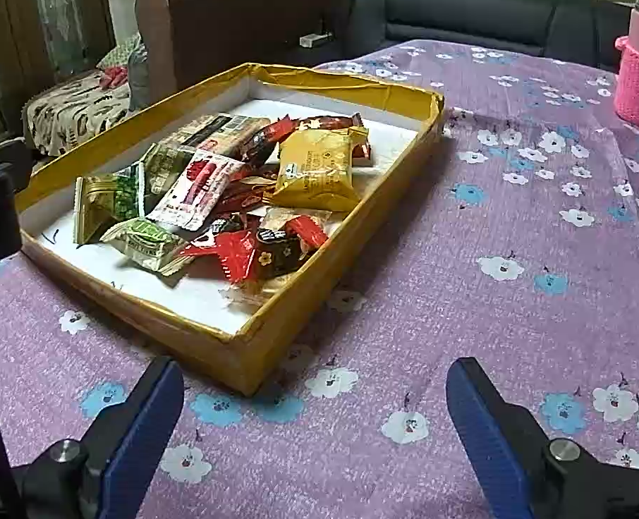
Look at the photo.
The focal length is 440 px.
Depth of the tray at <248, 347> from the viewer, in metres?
0.166 m.
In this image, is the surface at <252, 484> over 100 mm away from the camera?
Yes.
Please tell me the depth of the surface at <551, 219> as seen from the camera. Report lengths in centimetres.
27.6 cm.
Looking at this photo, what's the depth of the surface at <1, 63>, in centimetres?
209.8 cm.
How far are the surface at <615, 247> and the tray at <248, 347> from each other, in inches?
9.7 in.
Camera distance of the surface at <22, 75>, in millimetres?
2276 mm.
